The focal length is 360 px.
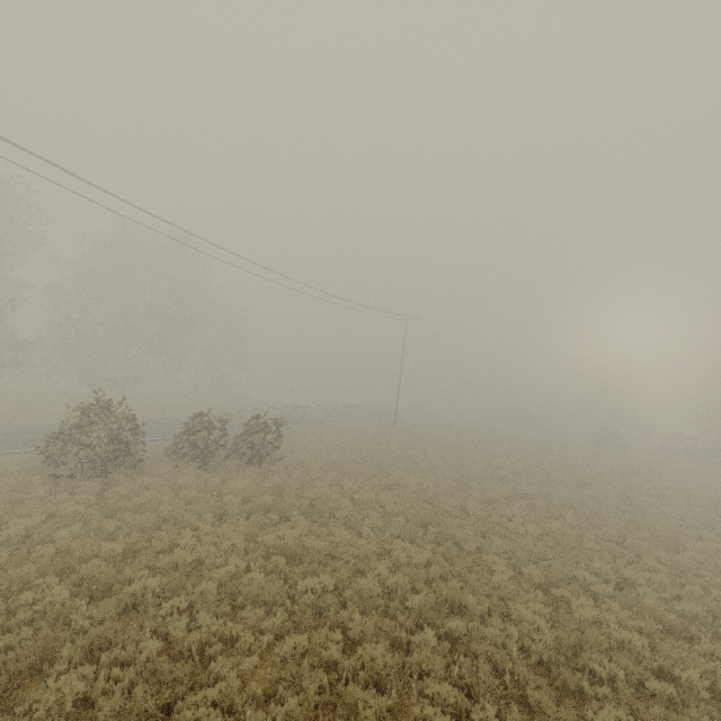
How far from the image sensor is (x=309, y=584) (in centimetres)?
859

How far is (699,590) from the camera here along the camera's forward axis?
1099 centimetres

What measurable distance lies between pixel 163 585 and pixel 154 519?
3476 millimetres

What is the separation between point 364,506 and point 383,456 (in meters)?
8.64

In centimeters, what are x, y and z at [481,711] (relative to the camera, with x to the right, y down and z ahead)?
(206, 596, 612)

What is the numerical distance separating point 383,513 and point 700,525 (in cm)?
1474

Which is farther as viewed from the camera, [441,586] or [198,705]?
[441,586]

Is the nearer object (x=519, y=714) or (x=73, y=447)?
(x=519, y=714)

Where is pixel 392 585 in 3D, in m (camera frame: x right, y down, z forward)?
(0.81, 5.65, 9.06)

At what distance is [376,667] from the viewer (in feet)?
21.1

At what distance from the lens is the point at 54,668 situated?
19.3 feet

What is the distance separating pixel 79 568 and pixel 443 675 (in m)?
7.96

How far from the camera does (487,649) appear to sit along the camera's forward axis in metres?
6.93

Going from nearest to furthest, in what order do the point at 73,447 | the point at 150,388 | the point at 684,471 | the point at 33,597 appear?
the point at 33,597
the point at 73,447
the point at 684,471
the point at 150,388

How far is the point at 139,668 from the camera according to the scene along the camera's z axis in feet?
19.4

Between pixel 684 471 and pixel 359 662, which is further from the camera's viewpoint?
pixel 684 471

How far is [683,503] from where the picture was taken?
20.2m

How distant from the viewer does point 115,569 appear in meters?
8.62

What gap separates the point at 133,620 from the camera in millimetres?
7457

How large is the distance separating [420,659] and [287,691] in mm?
2489

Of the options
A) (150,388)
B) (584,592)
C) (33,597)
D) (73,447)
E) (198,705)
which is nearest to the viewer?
(198,705)
